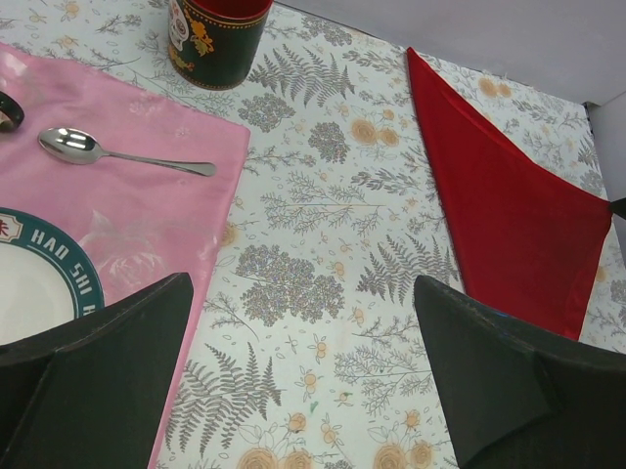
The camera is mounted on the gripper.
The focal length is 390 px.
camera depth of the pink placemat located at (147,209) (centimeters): 39.5
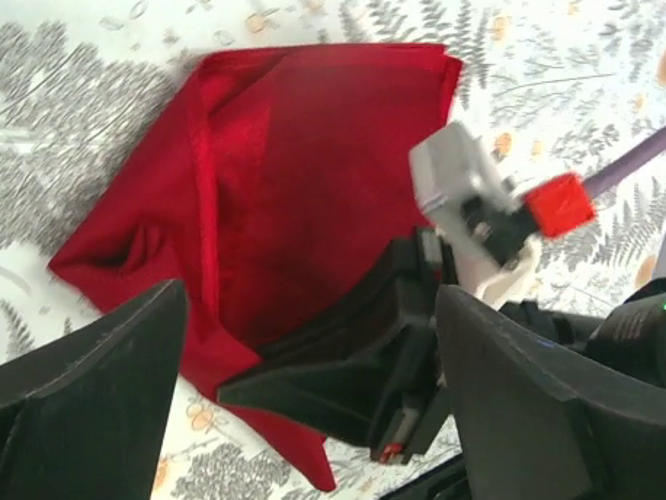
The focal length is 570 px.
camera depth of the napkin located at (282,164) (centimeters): 28.1
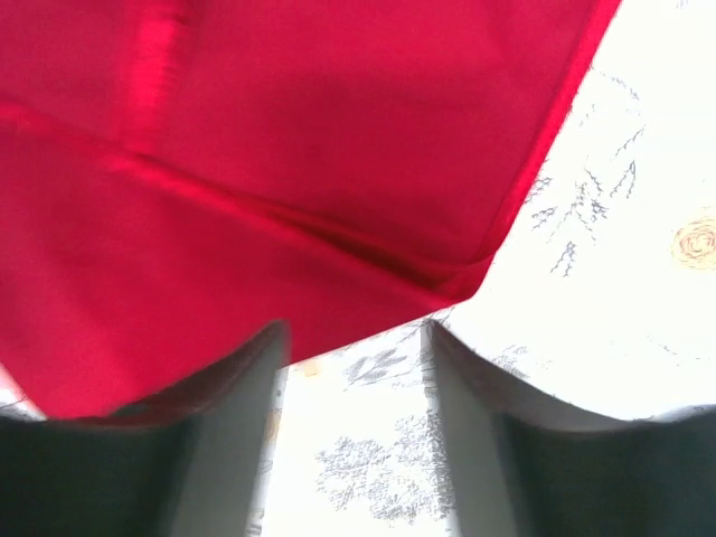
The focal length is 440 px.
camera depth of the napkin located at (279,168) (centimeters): 19.4
